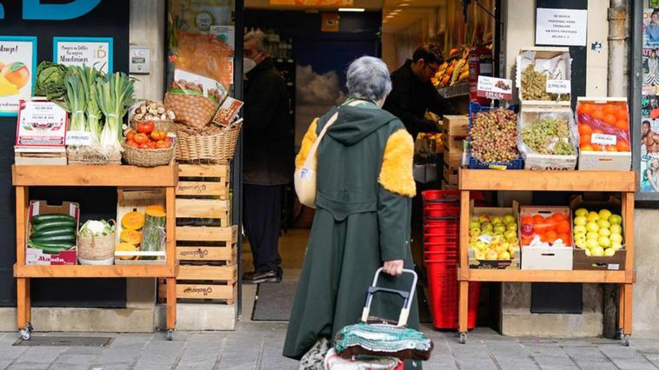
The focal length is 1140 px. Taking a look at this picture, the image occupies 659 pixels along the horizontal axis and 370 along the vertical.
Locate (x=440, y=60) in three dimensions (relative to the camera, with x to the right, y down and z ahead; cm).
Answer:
(100, -113, 1030)

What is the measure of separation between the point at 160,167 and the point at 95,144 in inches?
17.8

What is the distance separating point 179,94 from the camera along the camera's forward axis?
7.89 metres

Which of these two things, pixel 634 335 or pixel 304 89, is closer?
pixel 634 335

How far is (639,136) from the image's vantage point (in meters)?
7.96

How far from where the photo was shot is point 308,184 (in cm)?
593

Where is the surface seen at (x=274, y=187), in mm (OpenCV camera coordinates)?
(-481, 20, 10031)

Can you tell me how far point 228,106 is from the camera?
313 inches

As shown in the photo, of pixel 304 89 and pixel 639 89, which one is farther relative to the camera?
pixel 304 89

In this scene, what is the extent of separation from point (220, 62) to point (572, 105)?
250 centimetres

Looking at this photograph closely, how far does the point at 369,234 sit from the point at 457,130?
9.39 feet

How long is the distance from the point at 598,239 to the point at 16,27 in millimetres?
4252

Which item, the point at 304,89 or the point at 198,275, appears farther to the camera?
the point at 304,89

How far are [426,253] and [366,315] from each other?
2.87 m

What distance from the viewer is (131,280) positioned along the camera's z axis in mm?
8008

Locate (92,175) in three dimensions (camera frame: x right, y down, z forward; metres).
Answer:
(-1.54, -0.06, 7.43)

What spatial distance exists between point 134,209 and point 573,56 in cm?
322

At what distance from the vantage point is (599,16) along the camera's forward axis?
26.2 ft

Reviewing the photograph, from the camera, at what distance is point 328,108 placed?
541 inches

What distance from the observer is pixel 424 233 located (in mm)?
8227

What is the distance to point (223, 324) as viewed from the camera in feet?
26.4
